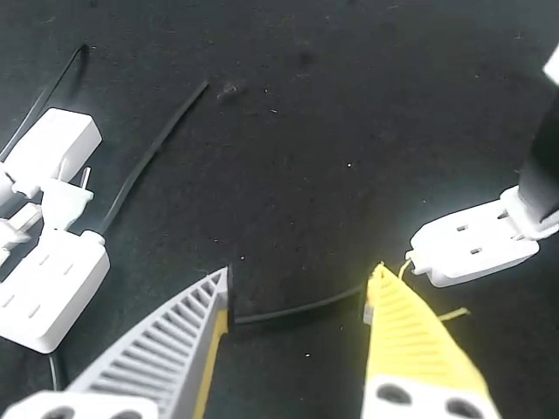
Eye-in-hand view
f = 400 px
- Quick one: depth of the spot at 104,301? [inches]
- 7.4 in
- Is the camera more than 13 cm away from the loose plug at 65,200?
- Yes
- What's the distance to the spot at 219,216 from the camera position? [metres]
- 0.212 m
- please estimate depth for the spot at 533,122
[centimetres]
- 24.2 cm
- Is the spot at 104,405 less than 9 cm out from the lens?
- Yes
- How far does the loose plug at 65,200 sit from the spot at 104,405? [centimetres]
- 15.8 cm
